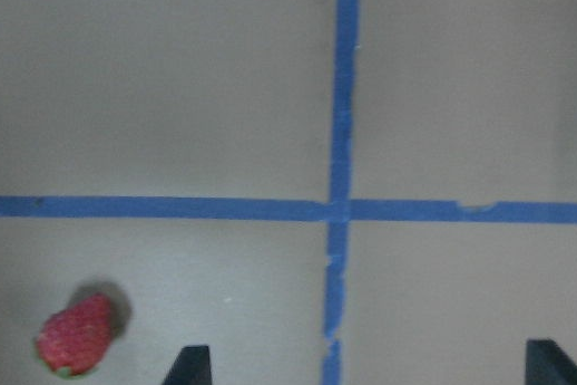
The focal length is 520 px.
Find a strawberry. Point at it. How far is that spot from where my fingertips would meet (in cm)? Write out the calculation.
Where the fingertips would meet: pixel (364, 354), depth ≈ 16.0 cm
Strawberry: pixel (72, 344), depth ≈ 22.1 cm
Ahead = object depth − fingertip depth = 22.1 − 16.0 = 6.1 cm
Right of the fingertips ≈ -12.0 cm
Down from the fingertips ≈ 1.8 cm
Straight-line distance = √(ahead² + right² + down²) = √(6.1² + (-12.0)² + 1.8²) = 13.6 cm
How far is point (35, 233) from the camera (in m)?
0.239
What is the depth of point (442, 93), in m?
0.226
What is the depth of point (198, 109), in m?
0.228
